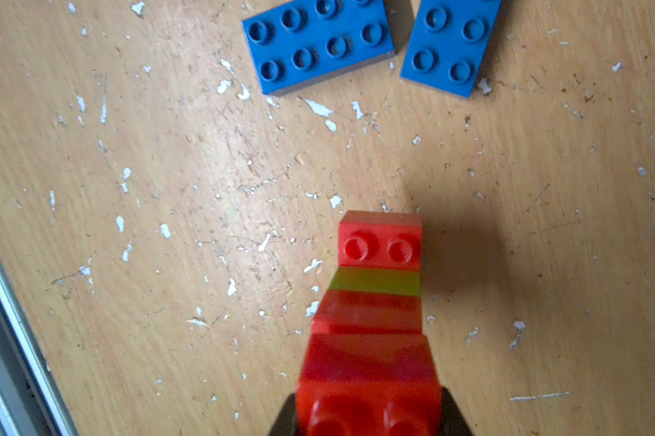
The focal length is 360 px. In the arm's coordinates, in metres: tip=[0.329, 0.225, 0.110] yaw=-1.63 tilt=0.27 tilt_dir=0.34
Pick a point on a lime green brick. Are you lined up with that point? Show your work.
Lime green brick: pixel (354, 279)
Spot straight below the gripper: (357, 411)
Offset right in the picture ≈ -0.004 m
Offset up in the picture ≈ 0.022 m
Picture right, in the arm's axes = (cos(yaw), sin(yaw)) = (cos(-1.63), sin(-1.63)) = (-0.059, -0.998)
Picture up, in the arm's axes = (-sin(yaw), cos(yaw)) = (0.998, -0.059)
Move = offset right × picture right + offset up × picture up = -0.004 × (-0.059, -0.998) + 0.022 × (0.998, -0.059) = (0.022, 0.003) m
Target = tip + move = (0.329, 0.225) + (0.022, 0.003) = (0.351, 0.228) m
Length of the move = √(0.022² + 0.003²) = 0.022 m
Lined up (within 0.02 m)? 0.022 ≥ 0.02, so no
